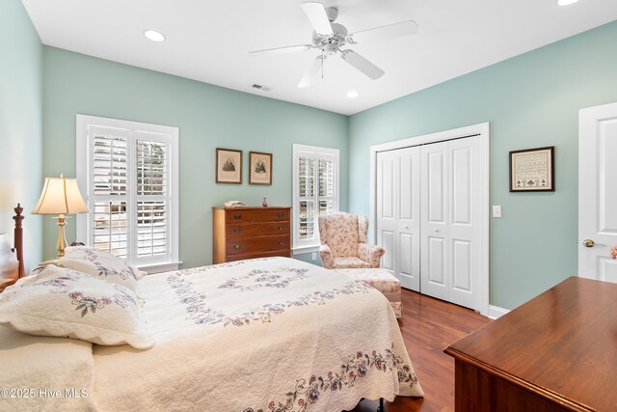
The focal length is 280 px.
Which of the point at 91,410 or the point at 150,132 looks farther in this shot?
the point at 150,132

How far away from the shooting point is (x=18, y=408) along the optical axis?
2.65 ft

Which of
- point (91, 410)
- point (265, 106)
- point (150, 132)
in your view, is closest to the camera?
point (91, 410)

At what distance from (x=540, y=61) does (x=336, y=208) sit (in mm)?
3175

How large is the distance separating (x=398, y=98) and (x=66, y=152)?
412 cm

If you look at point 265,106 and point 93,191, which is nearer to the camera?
point 93,191

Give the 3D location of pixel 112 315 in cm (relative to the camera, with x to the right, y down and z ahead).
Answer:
(-77, 43, 110)

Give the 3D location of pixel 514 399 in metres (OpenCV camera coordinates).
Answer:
(0.55, 0.52, 0.75)

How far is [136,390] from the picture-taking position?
0.98 meters

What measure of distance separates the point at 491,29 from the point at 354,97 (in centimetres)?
191

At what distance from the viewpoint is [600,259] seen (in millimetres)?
2393

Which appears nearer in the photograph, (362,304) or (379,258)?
(362,304)

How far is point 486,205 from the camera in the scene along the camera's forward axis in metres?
3.17

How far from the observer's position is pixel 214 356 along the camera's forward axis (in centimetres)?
115

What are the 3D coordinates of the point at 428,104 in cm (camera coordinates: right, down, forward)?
(160, -135, 375)

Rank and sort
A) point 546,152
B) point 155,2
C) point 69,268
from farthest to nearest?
point 546,152 > point 155,2 > point 69,268

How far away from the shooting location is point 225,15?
90.0 inches

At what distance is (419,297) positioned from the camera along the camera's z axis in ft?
12.4

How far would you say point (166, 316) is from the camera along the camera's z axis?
4.60 feet

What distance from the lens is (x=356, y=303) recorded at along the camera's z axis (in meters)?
1.66

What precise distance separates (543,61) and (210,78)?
3585 mm

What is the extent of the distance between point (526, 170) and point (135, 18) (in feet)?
12.8

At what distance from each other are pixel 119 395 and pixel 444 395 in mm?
1912
